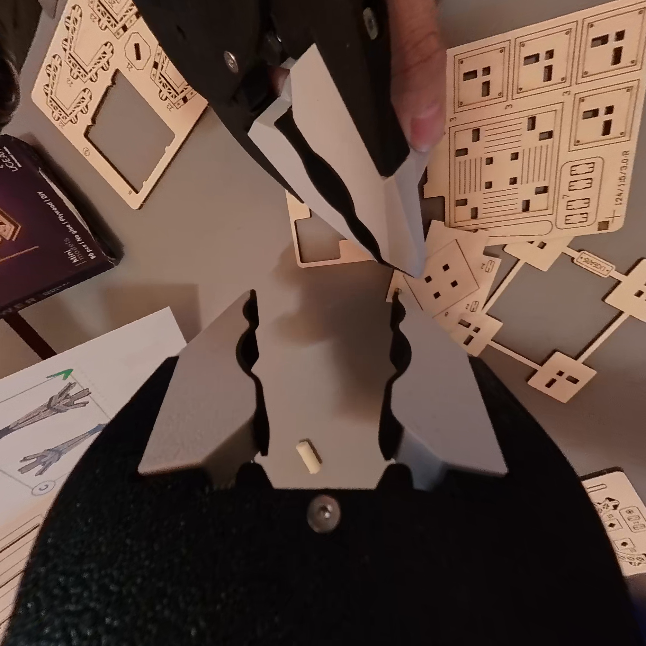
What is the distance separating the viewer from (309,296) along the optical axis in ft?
0.60

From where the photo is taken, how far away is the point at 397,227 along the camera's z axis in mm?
113

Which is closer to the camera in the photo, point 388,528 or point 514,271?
point 388,528

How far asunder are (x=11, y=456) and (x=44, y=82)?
220mm

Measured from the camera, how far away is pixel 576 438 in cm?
17.6

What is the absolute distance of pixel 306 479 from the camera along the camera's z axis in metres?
0.24

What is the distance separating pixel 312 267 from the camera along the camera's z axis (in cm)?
17.7

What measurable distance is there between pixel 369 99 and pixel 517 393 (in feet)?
0.59

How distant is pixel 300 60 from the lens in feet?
0.26

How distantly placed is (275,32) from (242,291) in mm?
136

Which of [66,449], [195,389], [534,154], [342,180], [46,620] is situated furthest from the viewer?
[66,449]

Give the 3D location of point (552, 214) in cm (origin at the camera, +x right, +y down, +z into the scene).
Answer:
(11.4, -5.4, 13.8)

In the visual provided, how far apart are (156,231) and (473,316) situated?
21.3 centimetres

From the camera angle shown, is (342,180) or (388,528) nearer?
(388,528)

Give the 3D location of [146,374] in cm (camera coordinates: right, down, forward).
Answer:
(-11.6, 3.4, 18.4)

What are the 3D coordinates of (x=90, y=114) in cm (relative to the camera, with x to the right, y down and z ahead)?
(-14.4, -12.9, 17.4)

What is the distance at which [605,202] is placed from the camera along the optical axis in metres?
0.13

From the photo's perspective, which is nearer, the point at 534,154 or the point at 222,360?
the point at 222,360

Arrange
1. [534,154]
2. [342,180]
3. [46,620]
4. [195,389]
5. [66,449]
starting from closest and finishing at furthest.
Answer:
1. [46,620]
2. [195,389]
3. [342,180]
4. [534,154]
5. [66,449]

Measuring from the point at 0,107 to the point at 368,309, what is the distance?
16.1 cm

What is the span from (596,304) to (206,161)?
237mm

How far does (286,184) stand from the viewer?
13.9cm

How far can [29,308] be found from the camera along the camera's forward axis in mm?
241
